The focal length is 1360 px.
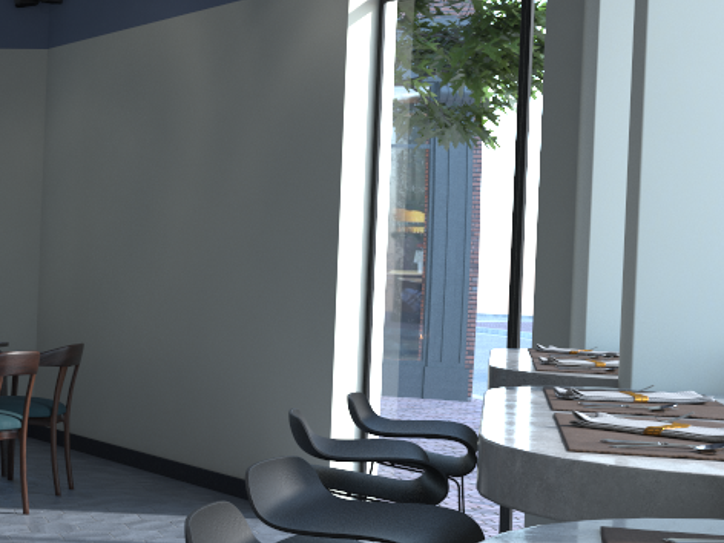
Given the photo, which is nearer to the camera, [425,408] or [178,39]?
[425,408]

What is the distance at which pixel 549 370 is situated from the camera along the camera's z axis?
3.37 meters

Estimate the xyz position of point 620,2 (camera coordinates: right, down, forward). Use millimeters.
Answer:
(832, -873, 4522)

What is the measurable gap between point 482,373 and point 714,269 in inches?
129

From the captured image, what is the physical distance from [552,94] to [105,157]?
3.78 meters

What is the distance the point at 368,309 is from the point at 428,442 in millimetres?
755

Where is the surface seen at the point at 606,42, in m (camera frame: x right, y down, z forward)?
(0.79, -0.75, 4.53)

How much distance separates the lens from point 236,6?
292 inches

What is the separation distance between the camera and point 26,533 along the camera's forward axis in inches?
235

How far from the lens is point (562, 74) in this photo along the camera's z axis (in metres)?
5.57

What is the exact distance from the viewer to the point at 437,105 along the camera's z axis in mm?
6448

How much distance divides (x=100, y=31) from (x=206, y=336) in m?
2.34

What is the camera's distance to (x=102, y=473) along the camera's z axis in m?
7.80

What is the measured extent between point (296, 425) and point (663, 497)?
1885 millimetres

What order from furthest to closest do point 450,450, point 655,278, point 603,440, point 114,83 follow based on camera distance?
point 114,83 > point 450,450 > point 655,278 > point 603,440

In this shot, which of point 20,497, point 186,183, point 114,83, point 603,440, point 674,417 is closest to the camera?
point 603,440

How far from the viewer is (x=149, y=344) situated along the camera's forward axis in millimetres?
8022

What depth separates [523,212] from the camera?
599 centimetres

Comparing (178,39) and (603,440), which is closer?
(603,440)

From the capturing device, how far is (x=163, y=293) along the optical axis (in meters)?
7.92

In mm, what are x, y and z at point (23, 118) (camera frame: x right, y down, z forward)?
(-2331, -1055, 9230)

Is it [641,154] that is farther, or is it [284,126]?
[284,126]

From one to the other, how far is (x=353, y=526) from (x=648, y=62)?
45.8 inches
